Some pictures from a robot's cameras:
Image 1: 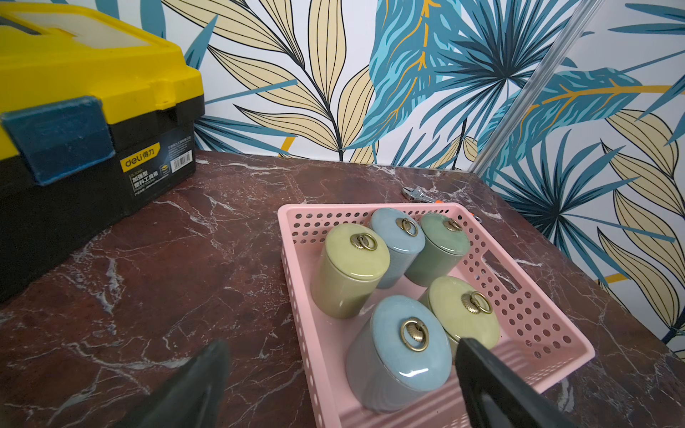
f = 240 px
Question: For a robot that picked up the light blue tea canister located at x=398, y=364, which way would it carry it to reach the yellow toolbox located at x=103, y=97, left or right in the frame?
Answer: Left

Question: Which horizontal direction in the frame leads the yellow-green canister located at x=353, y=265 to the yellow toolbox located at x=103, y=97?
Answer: Left

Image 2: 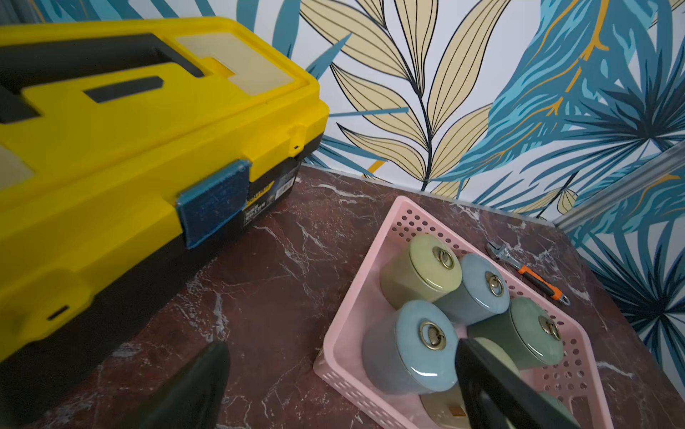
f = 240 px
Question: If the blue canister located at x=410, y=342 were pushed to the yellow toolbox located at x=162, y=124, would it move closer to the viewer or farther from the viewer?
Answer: Closer

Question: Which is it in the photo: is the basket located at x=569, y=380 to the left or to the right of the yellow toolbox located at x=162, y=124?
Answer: Right

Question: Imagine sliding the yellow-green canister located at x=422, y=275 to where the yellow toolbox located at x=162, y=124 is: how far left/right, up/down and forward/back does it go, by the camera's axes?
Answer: 0.217 m to the left, 0.126 m up, 0.133 m back

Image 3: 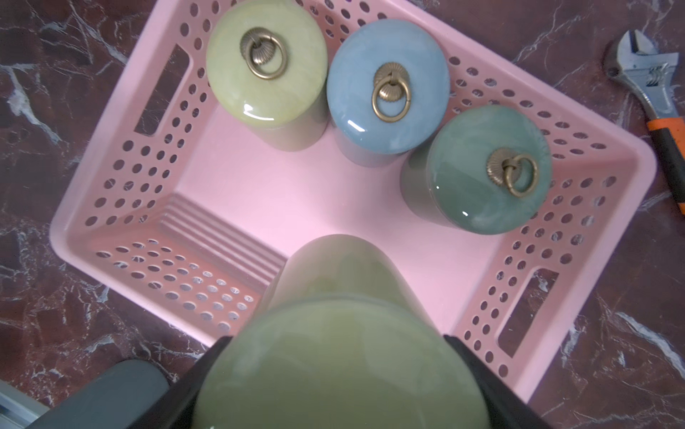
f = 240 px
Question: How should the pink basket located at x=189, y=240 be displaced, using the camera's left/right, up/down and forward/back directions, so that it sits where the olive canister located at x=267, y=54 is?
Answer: 0.109 m to the right, 0.115 m up, 0.102 m back

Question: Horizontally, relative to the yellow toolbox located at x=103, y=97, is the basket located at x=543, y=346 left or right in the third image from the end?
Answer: Right

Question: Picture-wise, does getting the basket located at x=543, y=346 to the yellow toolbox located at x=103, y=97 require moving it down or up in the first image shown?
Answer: Up

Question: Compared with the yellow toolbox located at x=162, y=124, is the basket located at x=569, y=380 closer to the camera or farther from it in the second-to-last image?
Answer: Farther

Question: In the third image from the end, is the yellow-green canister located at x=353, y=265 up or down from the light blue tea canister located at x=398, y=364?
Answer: Up

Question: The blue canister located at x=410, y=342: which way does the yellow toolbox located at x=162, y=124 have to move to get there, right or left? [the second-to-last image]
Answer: Right

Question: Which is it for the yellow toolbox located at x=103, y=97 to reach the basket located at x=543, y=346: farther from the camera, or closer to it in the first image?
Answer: Farther

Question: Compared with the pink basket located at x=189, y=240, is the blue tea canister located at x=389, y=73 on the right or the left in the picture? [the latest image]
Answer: Right

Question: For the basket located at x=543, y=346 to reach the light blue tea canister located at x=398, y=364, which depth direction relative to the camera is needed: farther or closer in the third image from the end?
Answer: Closer

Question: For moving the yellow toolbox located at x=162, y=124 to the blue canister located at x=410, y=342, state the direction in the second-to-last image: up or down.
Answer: Down

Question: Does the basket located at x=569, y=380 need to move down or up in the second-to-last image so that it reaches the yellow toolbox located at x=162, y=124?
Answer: Up

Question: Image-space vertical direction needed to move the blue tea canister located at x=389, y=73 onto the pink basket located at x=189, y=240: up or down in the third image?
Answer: Down

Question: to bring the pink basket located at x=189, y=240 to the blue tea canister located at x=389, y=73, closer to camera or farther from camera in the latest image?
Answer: Closer

